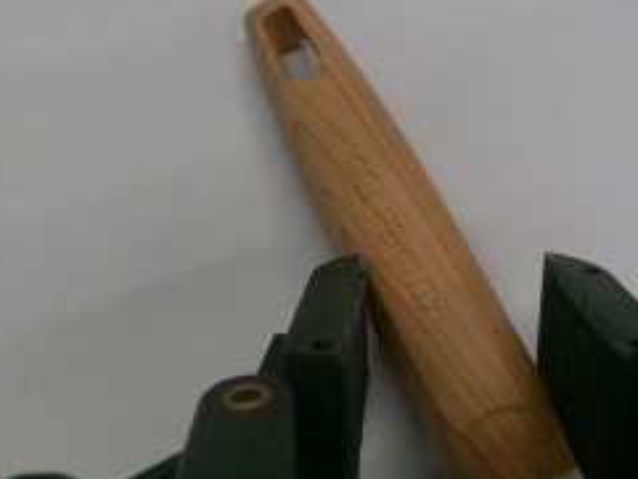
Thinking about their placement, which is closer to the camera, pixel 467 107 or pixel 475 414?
pixel 475 414

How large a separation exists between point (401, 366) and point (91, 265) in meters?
0.070

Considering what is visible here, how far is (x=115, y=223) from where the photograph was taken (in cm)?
12.8

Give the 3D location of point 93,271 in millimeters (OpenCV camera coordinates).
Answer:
(-46, 7, 125)

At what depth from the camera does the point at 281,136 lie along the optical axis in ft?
0.442

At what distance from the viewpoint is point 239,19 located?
147 mm

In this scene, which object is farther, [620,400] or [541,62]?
[541,62]

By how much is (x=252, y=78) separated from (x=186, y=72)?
0.60 inches

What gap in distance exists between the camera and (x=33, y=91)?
0.461ft

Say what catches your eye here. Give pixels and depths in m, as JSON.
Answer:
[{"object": "tapered wooden handle", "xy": [403, 242], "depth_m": 0.094}]

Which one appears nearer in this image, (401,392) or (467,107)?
(401,392)

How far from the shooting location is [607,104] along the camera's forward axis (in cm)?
13.8

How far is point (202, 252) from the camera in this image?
0.126 metres

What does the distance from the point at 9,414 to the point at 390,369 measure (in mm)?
73

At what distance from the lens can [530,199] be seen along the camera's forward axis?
0.423 ft

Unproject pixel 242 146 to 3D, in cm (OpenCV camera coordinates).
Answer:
(-1.7, -2.1, 13.5)

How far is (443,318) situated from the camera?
8.9cm
